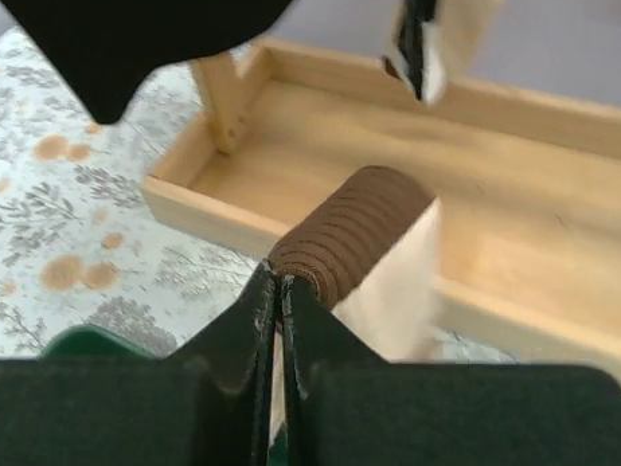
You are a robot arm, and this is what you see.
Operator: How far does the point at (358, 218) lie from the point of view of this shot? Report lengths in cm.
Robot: Roughly 14.7 cm from the viewpoint.
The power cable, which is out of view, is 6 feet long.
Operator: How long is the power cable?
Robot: 6 feet
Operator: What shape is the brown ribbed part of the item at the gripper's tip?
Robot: It is roughly cylindrical, like a short roll with rounded edges.
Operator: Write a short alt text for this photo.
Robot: A black gripper holds a ribbed brown and cream item near a light wooden tray on a patterned cloth.
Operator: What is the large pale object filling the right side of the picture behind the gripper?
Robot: A wooden tray or box
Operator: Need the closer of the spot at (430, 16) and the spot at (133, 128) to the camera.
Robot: The spot at (430, 16) sits closer.
